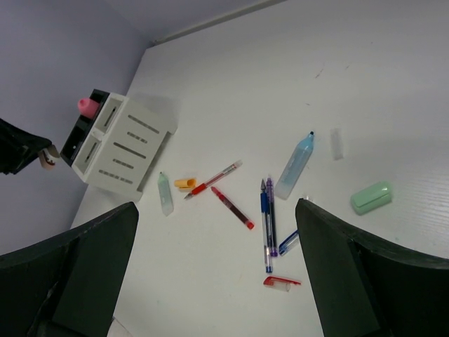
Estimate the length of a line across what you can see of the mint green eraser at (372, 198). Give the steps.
Actual size ≈ 2.5 cm
Endpoints: (367, 187), (377, 207)
Apparent size = √((377 − 367)² + (207 − 187)²) = 22 px
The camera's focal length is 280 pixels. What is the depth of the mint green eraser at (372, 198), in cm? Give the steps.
Distance = focal length × actual size ÷ apparent size = 280 × 2.5 ÷ 22 = 31.8 cm
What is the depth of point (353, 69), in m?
0.400
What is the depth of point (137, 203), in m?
0.620
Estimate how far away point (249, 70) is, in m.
0.543
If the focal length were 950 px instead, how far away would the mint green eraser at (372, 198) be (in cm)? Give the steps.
Distance = focal length × actual size ÷ apparent size = 950 × 2.5 ÷ 22 = 108.0 cm
